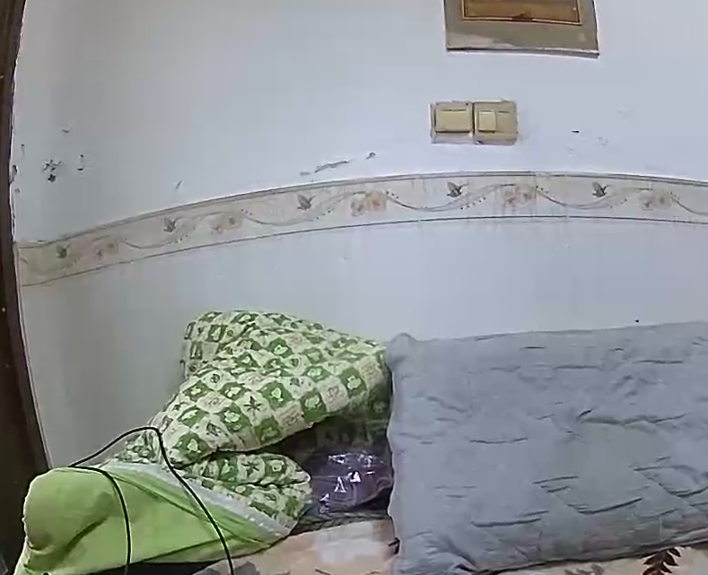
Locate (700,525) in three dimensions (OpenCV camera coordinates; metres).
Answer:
(0.470, 0.303, 0.589)

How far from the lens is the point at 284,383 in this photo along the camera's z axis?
2.676ft

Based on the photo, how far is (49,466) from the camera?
114.9 centimetres

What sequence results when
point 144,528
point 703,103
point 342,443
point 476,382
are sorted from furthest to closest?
1. point 703,103
2. point 342,443
3. point 476,382
4. point 144,528

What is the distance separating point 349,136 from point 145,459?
29.06 inches

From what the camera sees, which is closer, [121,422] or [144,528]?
[144,528]

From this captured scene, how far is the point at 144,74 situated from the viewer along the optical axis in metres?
1.17

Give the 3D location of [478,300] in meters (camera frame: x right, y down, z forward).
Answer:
(0.252, 0.024, 1.107)

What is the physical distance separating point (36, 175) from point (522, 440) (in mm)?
1245

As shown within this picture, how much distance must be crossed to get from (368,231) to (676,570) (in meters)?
0.84

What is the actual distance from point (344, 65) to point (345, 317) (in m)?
0.55

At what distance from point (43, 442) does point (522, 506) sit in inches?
42.86

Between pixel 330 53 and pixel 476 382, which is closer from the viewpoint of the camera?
pixel 476 382

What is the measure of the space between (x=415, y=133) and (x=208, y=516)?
82.2 centimetres

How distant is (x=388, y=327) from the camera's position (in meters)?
1.13

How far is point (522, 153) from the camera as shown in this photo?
3.581 feet

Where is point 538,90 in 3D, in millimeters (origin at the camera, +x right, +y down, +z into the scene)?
(365, -440, 1083)

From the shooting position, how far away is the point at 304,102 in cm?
113.7

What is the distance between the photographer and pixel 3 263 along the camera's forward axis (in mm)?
1085

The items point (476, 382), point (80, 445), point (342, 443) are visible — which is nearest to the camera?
point (476, 382)

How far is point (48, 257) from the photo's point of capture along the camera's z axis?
3.976ft

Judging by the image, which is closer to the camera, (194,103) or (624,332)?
(624,332)

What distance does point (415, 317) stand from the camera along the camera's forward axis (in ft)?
3.68
